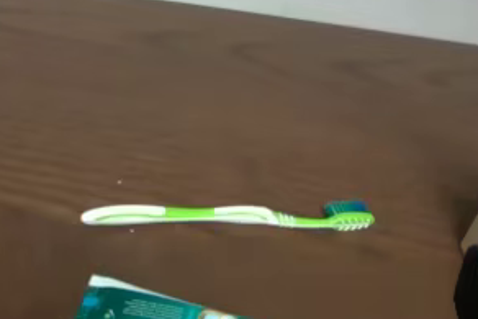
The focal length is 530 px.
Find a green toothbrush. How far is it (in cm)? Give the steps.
Position in the image: (349, 216)
Endpoints: (82, 215), (372, 215)
Size in pixels = 372 - 82 = 290 px
Real size ~ 18.8 cm
Depth = focal length * real size / size in pixels = 530 * 18.8 / 290 = 34.4 cm
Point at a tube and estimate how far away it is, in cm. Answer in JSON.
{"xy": [128, 314], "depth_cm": 26.0}
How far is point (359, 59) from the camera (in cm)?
55.5
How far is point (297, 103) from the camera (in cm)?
46.4
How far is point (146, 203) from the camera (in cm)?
34.0
